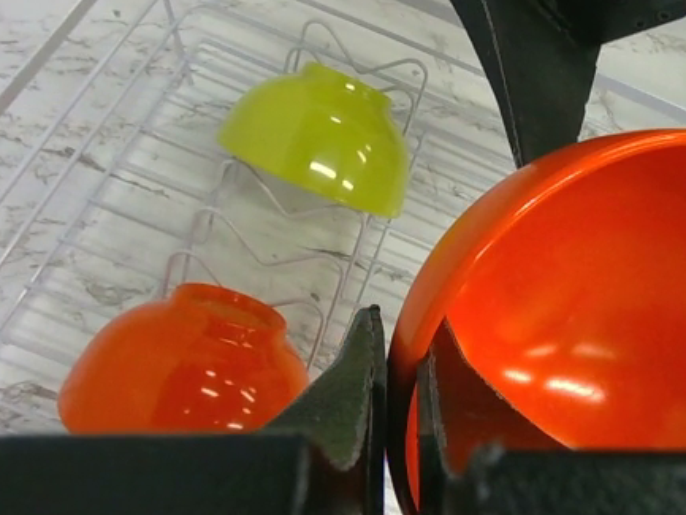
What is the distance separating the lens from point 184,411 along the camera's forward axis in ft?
0.837

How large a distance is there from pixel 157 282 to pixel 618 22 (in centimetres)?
29.2

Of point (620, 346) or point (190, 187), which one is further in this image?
point (190, 187)

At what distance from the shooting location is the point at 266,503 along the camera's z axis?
0.034 meters

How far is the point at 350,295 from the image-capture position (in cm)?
40.0

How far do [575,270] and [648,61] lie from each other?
17.66 inches

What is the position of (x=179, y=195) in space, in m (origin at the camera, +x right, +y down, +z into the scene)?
(-0.104, -0.040, 0.414)

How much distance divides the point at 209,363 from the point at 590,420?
0.154 m

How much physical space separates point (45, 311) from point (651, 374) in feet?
1.080

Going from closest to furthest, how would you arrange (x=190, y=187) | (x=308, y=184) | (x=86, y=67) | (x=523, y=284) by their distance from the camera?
1. (x=523, y=284)
2. (x=308, y=184)
3. (x=190, y=187)
4. (x=86, y=67)

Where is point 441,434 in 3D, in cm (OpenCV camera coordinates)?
(1.2, 2.2, 7.5)

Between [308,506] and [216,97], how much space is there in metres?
0.436

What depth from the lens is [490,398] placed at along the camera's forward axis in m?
0.089

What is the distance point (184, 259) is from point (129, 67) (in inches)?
6.02

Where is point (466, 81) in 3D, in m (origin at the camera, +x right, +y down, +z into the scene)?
(0.098, -0.140, 0.483)

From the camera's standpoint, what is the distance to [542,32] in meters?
0.215

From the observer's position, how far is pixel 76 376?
0.269 meters

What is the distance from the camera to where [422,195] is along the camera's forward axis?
0.436m

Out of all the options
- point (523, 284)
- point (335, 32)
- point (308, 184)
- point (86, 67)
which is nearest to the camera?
point (523, 284)

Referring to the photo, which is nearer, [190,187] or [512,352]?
[512,352]

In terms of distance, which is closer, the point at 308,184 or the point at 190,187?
the point at 308,184

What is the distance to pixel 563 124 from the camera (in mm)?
219

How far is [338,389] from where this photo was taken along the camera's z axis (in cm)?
9.6
